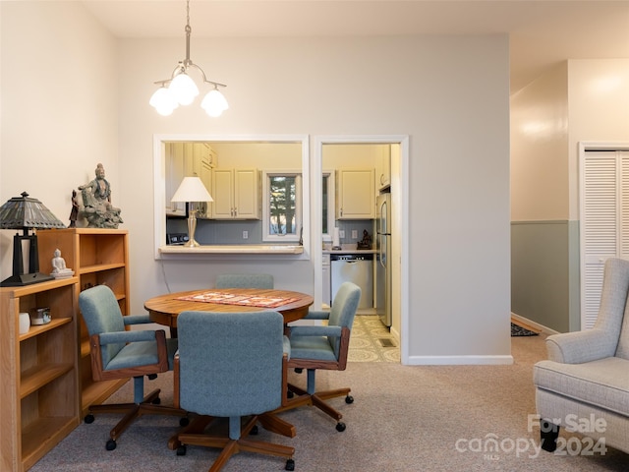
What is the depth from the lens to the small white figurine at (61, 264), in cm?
225.2
